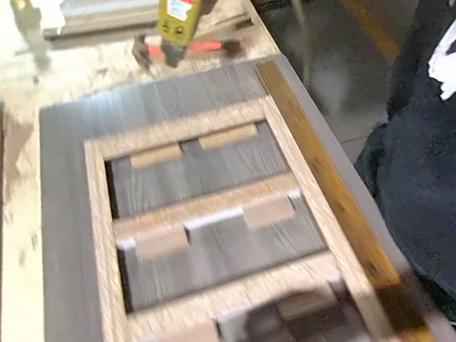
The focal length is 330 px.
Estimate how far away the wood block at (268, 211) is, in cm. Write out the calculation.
Edge pixels: (244, 220), (292, 204)
True size ≈ 8.5 cm
Apparent size = √((292 − 244)² + (220 − 204)²) = 51 px
Distance = focal length × true size / apparent size = 330 × 8.5 / 51 = 55.0 cm
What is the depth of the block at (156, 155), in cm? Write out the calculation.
Edge pixels: (130, 162), (181, 148)
True size ≈ 9.7 cm
Apparent size = √((181 − 130)² + (162 − 148)²) = 53 px
Distance = focal length × true size / apparent size = 330 × 9.7 / 53 = 60.4 cm
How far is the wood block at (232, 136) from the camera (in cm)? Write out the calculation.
Edge pixels: (200, 145), (257, 129)
True size ≈ 11.5 cm
Apparent size = √((257 − 200)² + (145 − 129)²) = 59 px
Distance = focal length × true size / apparent size = 330 × 11.5 / 59 = 64.3 cm
